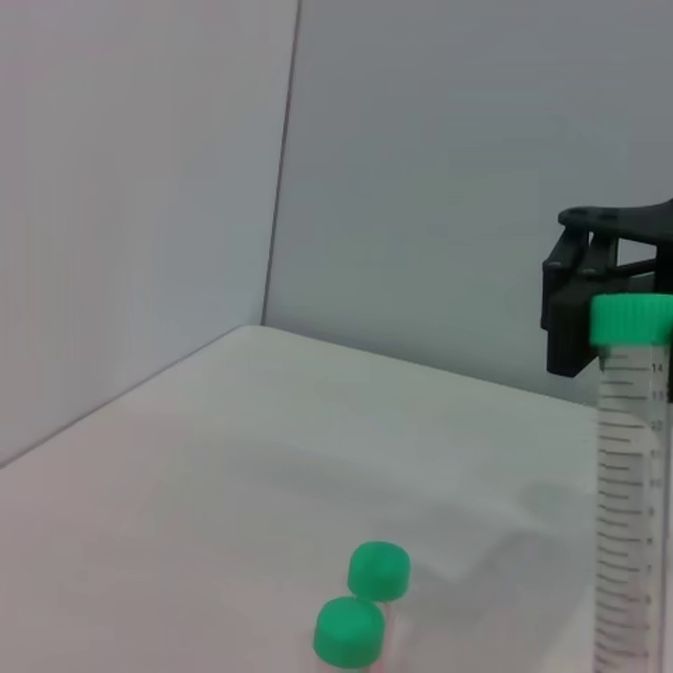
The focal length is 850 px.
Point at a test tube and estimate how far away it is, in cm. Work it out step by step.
Pixel: (351, 627)
Opposite edges: (314, 635), (383, 635)
Apparent span = 383 − 314 = 69 px
Real span ≈ 2.1 cm
Distance = focal length × real span ÷ apparent span = 850 × 2.1 ÷ 69 = 25.9 cm
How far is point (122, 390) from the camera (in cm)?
62.1
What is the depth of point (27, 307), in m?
0.488
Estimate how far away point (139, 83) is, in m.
0.535
